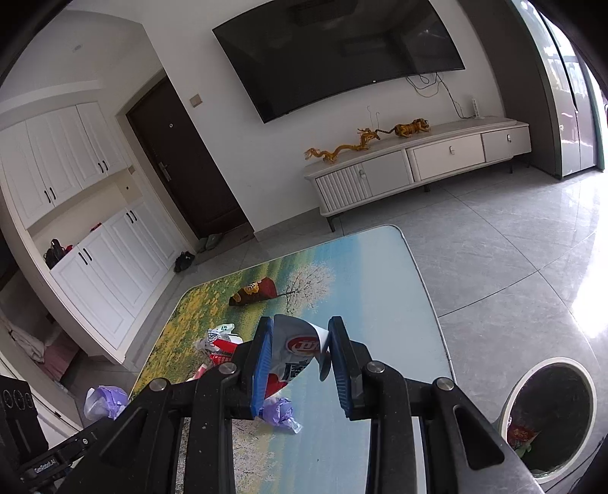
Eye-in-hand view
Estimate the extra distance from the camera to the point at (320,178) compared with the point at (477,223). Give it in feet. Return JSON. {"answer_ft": 1.2}
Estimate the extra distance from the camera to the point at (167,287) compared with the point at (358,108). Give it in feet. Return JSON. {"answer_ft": 2.9}
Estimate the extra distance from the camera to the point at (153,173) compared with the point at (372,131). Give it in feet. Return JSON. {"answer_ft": 2.6}
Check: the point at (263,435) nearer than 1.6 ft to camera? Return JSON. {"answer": true}
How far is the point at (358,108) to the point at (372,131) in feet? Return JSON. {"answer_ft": 0.6}
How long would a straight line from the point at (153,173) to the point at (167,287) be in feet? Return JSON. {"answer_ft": 4.3}
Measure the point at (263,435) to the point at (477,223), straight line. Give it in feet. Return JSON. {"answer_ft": 4.3}
